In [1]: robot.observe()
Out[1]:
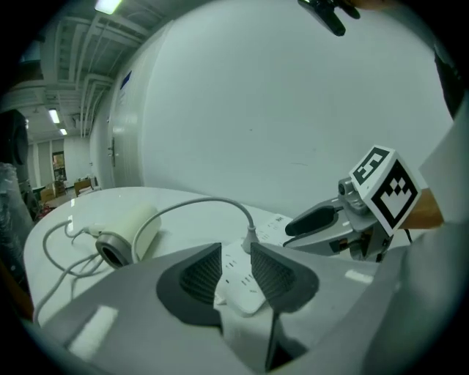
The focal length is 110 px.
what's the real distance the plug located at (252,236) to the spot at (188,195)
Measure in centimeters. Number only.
33.6
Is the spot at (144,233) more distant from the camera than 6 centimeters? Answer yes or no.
Yes.
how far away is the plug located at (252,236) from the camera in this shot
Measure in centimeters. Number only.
14.4
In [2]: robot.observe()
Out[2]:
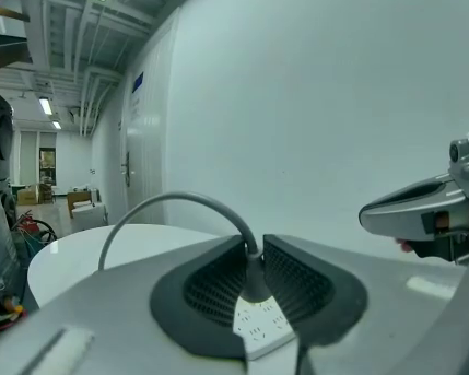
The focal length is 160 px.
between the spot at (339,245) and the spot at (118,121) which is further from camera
spot at (118,121)
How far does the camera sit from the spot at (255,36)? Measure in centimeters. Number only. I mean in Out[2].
41.0
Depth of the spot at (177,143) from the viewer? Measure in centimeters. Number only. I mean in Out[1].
43.2
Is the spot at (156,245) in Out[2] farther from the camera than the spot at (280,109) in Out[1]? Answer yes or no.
Yes.
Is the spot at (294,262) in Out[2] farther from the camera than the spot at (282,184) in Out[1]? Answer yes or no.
No.
